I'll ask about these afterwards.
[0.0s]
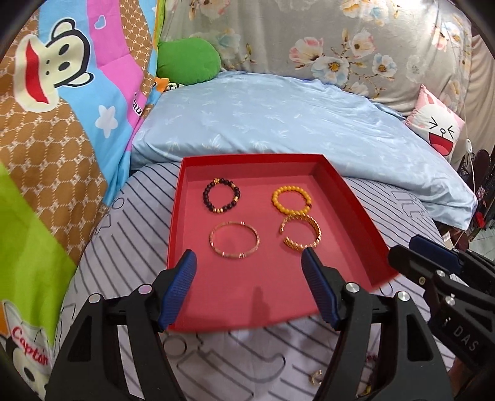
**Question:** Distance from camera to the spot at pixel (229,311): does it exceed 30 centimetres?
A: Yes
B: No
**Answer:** B: No

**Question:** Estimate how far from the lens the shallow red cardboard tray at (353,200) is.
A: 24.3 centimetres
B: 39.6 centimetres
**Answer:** A: 24.3 centimetres

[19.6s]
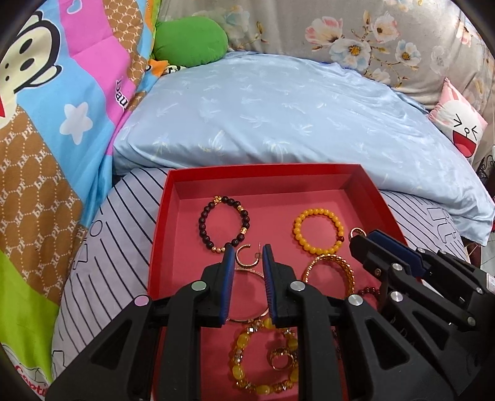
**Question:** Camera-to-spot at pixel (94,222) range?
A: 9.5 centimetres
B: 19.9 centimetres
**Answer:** B: 19.9 centimetres

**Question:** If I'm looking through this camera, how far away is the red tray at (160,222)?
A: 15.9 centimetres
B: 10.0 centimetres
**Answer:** A: 15.9 centimetres

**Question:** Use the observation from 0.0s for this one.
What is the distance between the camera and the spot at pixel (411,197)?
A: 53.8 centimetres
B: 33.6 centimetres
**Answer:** B: 33.6 centimetres

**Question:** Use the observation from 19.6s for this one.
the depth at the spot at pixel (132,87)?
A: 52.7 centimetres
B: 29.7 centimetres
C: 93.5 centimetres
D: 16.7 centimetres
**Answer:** B: 29.7 centimetres

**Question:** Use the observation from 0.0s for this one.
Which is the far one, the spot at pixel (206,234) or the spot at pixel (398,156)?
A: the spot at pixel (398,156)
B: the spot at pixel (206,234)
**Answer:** A: the spot at pixel (398,156)

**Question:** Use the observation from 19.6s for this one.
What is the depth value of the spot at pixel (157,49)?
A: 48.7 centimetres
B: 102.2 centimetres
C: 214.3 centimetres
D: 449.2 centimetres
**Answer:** A: 48.7 centimetres

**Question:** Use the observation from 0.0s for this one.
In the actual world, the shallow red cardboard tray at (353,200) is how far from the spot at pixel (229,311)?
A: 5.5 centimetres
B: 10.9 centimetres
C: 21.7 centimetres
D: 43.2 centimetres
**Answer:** C: 21.7 centimetres

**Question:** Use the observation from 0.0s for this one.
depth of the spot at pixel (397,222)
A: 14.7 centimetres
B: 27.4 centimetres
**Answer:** B: 27.4 centimetres

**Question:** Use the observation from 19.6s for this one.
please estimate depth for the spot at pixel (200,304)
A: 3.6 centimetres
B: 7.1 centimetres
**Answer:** B: 7.1 centimetres

